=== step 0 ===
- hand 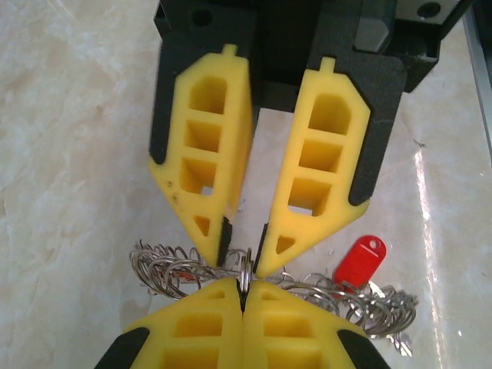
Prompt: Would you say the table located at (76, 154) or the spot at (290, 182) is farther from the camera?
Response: The table located at (76, 154)

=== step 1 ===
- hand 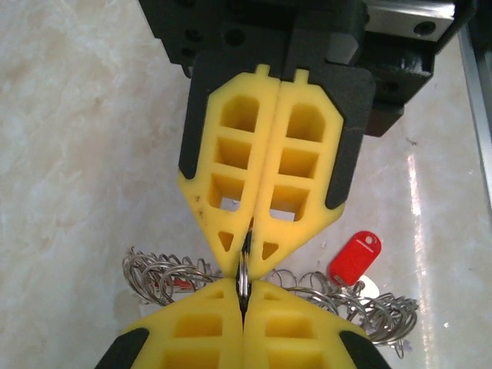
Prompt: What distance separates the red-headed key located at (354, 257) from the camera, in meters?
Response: 0.226 m

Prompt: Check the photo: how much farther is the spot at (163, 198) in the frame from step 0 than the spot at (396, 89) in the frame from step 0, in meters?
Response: 0.197 m

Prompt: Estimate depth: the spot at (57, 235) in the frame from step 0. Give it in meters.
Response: 0.284 m

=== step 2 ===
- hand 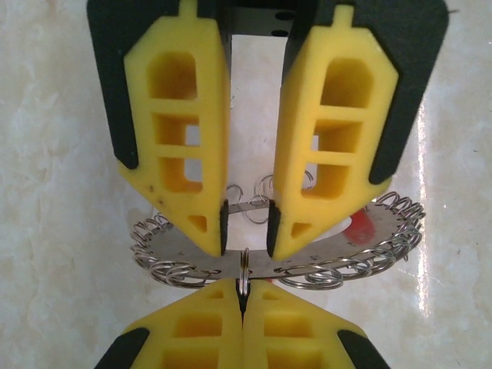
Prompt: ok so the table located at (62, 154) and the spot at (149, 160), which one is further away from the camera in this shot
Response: The table located at (62, 154)

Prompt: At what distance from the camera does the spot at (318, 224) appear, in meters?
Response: 0.078 m

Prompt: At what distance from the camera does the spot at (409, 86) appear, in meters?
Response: 0.062 m

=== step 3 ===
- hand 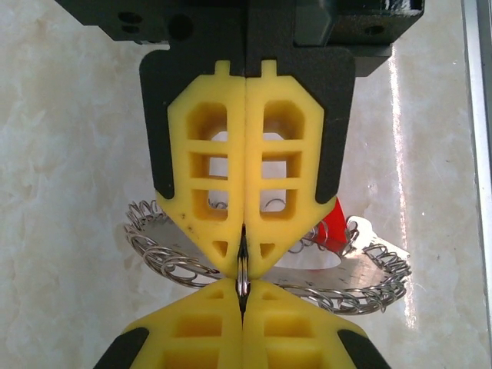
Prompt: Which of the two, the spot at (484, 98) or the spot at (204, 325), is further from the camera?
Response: The spot at (484, 98)

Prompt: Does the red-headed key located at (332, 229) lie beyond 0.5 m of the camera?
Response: No

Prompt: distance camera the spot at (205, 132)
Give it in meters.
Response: 0.092 m

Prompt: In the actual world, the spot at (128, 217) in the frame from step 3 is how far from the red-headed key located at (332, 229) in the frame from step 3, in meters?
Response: 0.168 m

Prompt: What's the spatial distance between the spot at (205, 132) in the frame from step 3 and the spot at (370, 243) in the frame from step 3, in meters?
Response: 0.188 m

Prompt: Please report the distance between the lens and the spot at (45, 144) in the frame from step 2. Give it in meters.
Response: 0.275 m

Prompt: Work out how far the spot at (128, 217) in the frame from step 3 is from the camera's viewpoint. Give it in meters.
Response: 0.257 m

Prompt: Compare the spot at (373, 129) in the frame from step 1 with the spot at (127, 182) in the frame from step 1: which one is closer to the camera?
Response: The spot at (373, 129) in the frame from step 1

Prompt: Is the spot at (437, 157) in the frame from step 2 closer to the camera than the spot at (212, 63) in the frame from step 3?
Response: No

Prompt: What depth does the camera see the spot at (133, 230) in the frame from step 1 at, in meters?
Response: 0.269 m

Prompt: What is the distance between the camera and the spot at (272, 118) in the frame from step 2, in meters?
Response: 0.237 m

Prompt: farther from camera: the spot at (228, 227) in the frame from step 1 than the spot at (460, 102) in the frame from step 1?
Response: No

